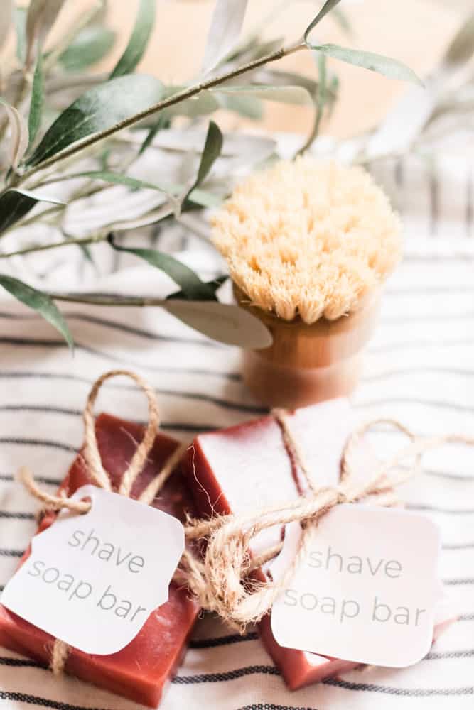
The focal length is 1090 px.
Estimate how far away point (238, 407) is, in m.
0.388
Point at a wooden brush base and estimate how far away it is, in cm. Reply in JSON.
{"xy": [308, 356], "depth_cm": 34.6}
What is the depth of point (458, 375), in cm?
39.7
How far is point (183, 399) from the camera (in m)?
0.387
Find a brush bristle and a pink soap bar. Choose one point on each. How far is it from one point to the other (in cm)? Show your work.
Brush bristle: at (308, 238), depth ≈ 33.3 cm
Pink soap bar: at (270, 482), depth ≈ 33.1 cm
Gap in the image plane ≈ 7.5 cm
Depth gap = 33.3 − 33.1 = 0.2 cm
Distance = √(gap in the image plane² + depth gap²) = √(7.5² + 0.2²) = 7.5 cm
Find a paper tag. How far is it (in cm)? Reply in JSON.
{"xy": [361, 587], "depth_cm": 31.7}
